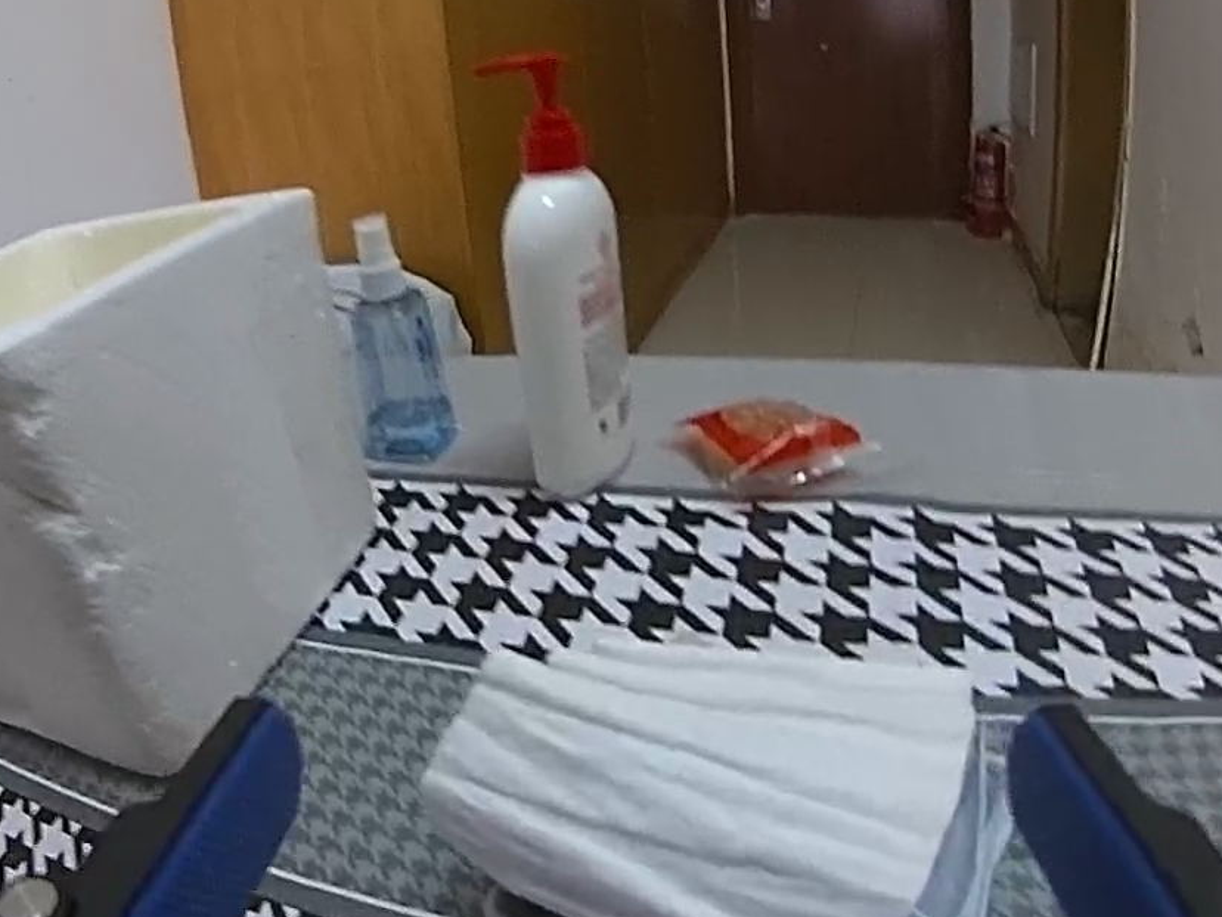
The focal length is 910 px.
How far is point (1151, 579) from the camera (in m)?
0.327
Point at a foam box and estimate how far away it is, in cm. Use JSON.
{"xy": [90, 483], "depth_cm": 22.5}
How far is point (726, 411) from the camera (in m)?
0.445
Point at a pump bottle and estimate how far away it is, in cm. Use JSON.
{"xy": [563, 322], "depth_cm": 38.1}
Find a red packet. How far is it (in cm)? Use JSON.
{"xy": [771, 446], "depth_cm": 39.9}
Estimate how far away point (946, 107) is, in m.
3.447
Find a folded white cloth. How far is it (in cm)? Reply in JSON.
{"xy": [710, 806], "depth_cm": 18.7}
